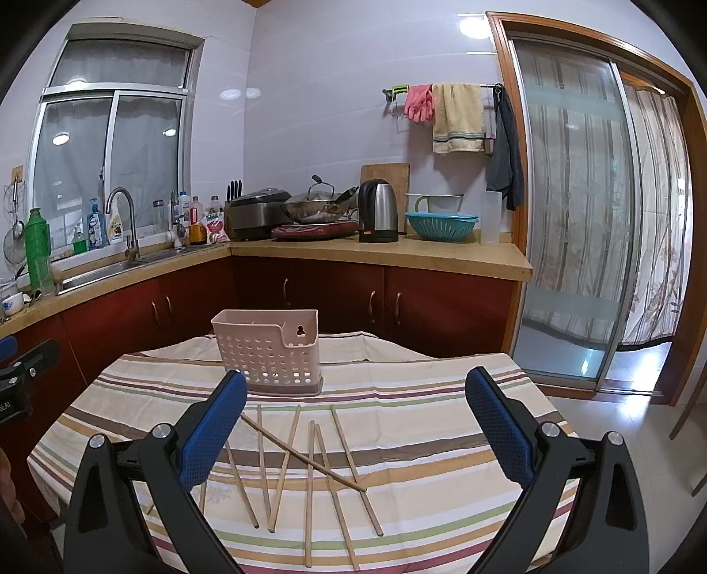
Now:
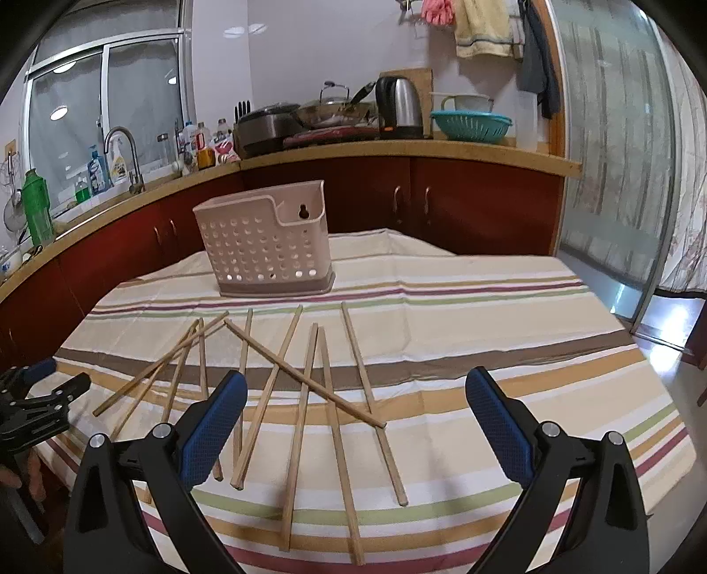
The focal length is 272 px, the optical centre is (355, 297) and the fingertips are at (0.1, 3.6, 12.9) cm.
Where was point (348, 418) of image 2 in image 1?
[341, 486]
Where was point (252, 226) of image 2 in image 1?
[263, 344]
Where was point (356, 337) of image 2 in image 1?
[343, 431]
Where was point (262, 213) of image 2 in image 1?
[272, 337]
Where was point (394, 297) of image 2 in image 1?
[369, 401]
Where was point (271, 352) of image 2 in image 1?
[282, 441]
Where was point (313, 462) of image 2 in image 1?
[320, 514]
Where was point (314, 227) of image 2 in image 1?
[311, 349]
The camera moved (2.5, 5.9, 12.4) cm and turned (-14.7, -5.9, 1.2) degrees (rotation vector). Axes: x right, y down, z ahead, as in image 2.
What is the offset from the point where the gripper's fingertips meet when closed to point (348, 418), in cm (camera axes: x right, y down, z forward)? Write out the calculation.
Same point in image 1: (341, 486)
Lens distortion: too large to triangulate
Depth by eye ≈ 21.1 cm
Right of the camera ≈ -0.5 cm
Down from the camera ≈ 10.1 cm
Offset = (right, down, depth) - fingertips = (-0.5, 10.1, 21.1) - (0.1, 3.6, 12.9) = (-0.6, 6.5, 8.2) cm
Between the fingers? no
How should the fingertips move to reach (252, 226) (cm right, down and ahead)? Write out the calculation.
Same point in image 1: (263, 344)
Lens distortion: too large to triangulate
Depth by eye ≈ 32.0 cm
Right of the camera ≈ -13.0 cm
Down from the camera ≈ -9.1 cm
Offset = (right, down, depth) - fingertips = (-13.0, -9.1, 32.0) - (0.1, 3.6, 12.9) = (-13.1, -12.7, 19.1) cm
Between the fingers? no
